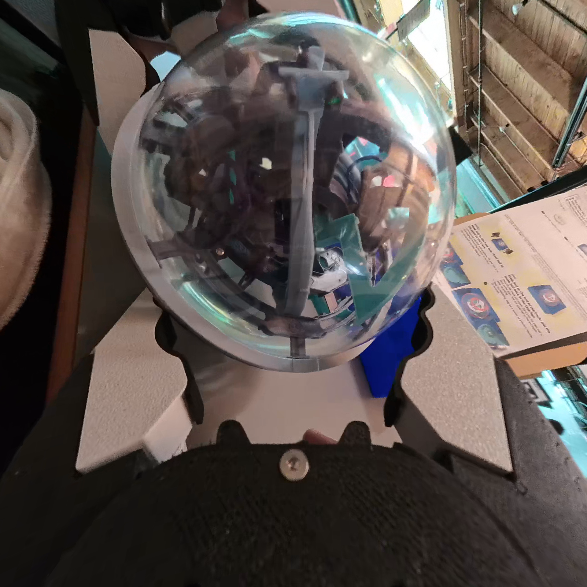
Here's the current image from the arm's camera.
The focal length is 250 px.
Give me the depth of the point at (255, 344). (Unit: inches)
Depth: 3.7 inches.
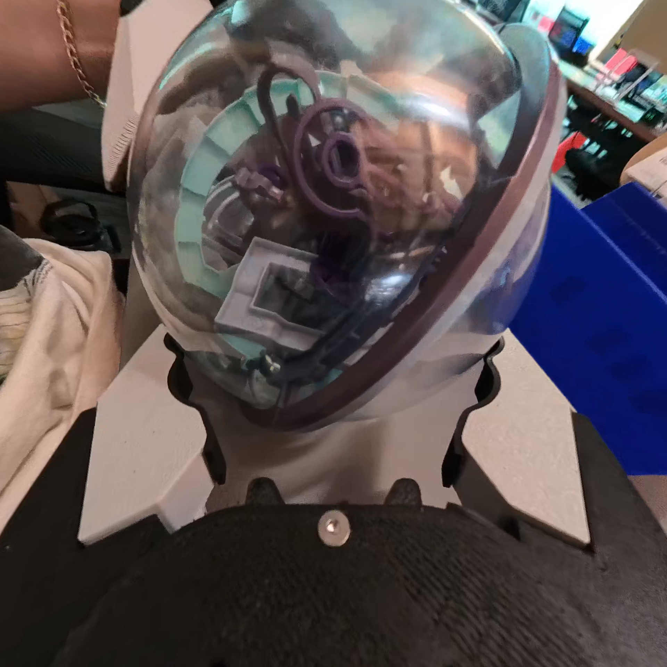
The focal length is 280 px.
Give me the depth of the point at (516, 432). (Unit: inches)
Depth: 2.8 inches.
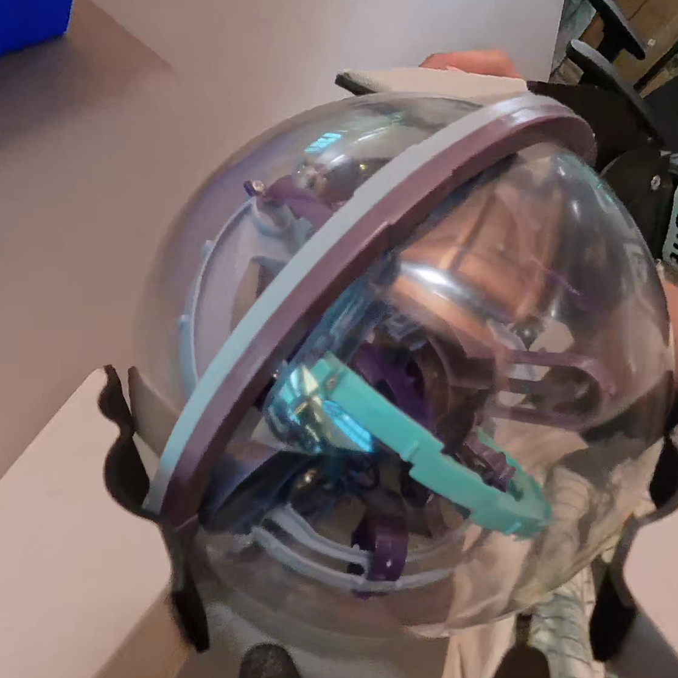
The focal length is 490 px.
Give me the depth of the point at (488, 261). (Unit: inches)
Depth: 3.9 inches.
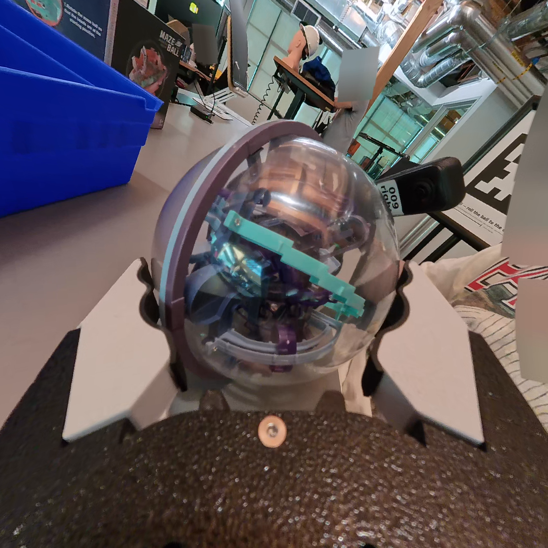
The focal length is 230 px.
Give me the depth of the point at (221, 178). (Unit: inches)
Depth: 3.9 inches.
